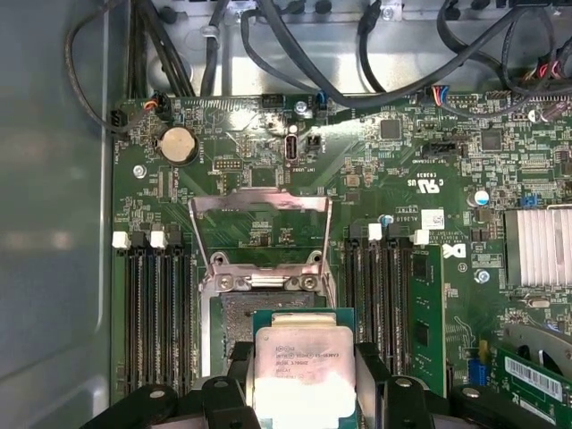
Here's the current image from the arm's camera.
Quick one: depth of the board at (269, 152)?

20.6 cm

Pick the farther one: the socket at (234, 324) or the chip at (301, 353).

the socket

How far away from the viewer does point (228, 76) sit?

22.4 cm

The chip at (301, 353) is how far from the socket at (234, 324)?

5.5 cm

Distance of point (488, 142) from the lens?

20.3 cm

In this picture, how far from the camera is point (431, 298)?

17.3 cm

